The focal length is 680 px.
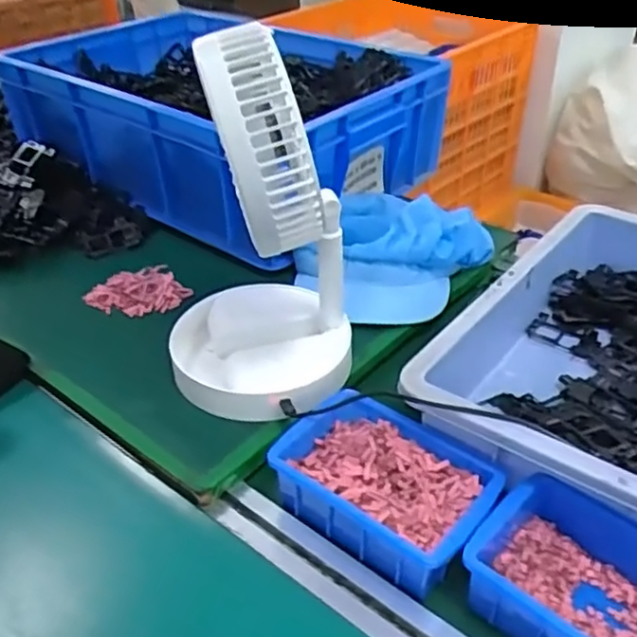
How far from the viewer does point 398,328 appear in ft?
2.113

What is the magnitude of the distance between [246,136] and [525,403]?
322 millimetres

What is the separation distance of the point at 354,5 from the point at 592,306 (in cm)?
113.2

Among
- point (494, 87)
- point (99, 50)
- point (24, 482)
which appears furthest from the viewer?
point (494, 87)

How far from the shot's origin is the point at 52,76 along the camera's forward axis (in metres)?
0.753

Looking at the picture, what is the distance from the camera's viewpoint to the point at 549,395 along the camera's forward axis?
576 mm

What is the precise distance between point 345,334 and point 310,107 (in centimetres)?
33.7

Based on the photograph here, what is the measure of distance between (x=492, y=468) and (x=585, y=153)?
1.119 m

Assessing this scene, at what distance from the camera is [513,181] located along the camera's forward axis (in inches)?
59.55

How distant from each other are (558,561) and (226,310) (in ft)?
1.164

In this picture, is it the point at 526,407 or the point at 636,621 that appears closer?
the point at 636,621

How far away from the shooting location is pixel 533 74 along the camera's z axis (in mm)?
1404

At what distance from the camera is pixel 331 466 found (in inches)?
19.76

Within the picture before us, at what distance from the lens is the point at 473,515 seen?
0.447 metres

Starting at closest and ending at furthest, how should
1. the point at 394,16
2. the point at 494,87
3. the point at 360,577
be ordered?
the point at 360,577
the point at 494,87
the point at 394,16

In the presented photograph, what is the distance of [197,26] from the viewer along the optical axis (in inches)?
39.10

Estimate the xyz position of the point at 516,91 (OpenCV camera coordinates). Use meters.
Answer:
(0.391, -0.449, 1.352)

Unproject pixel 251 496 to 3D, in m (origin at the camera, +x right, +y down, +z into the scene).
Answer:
(-0.050, 0.133, 0.512)

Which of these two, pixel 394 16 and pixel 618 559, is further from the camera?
pixel 394 16

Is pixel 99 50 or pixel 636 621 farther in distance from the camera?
pixel 99 50

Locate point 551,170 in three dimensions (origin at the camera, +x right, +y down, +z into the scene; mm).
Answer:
(513, -327, 1508)

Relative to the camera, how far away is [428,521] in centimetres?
46.1

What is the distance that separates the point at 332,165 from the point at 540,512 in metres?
0.396
